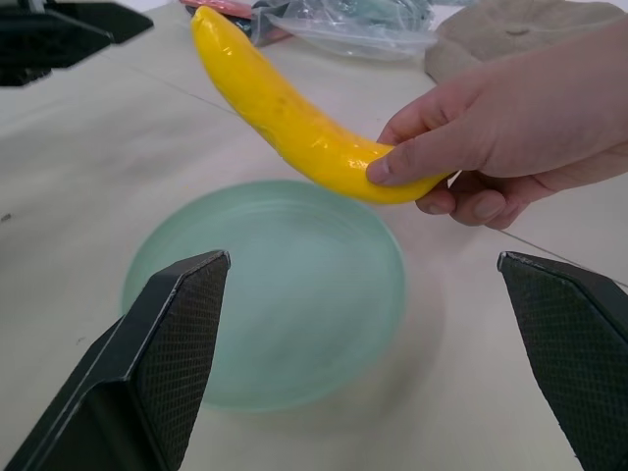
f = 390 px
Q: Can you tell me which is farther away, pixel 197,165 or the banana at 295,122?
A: pixel 197,165
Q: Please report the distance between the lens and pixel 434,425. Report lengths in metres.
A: 0.208 m
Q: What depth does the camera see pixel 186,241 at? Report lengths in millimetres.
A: 303 mm
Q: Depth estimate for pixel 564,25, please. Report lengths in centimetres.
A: 48.1 cm
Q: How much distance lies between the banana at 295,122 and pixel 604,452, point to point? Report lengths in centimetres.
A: 17.3 cm
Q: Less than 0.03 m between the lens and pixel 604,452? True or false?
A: false
